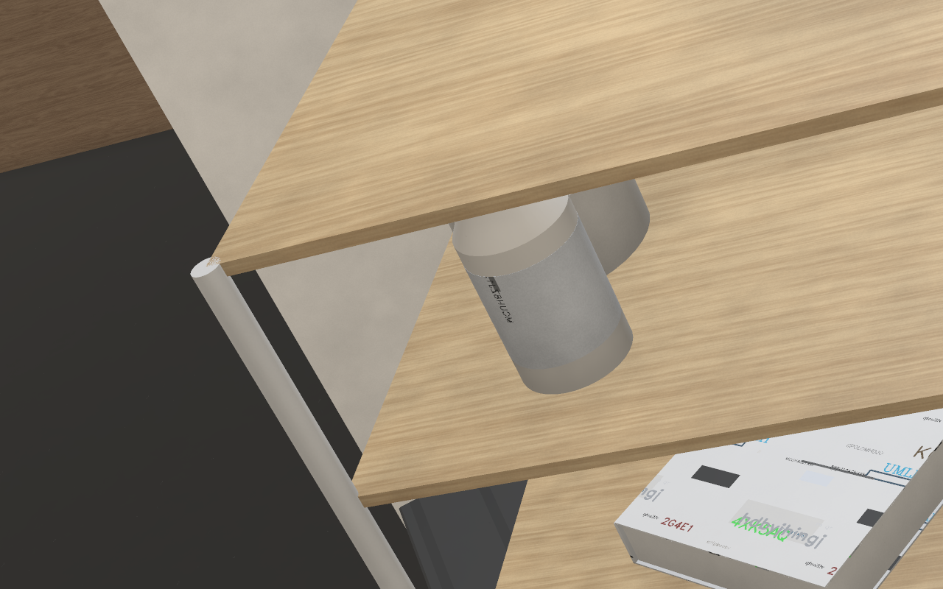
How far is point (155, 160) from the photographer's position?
13.560 ft

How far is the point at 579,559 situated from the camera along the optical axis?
0.944m

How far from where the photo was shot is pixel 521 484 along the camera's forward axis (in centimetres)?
125.8

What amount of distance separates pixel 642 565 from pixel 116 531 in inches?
84.25

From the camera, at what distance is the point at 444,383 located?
876 millimetres

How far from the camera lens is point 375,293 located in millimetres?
1305

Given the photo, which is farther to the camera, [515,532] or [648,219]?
[515,532]

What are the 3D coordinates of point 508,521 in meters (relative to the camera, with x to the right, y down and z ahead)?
(0.025, 0.151, 1.230)

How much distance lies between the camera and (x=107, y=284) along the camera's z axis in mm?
3710

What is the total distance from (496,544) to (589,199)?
401mm

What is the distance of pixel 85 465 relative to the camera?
3.159 m

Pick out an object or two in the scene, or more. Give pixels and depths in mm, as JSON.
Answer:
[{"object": "bottle", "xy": [545, 294], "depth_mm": 799}]

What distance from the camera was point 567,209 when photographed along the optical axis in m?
0.799

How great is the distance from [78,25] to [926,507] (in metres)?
3.518

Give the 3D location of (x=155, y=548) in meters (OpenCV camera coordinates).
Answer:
(-0.486, 0.392, 2.859)

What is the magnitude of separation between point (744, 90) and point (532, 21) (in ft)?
0.527

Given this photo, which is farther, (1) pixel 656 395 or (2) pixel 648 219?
(2) pixel 648 219

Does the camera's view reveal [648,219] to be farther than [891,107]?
Yes
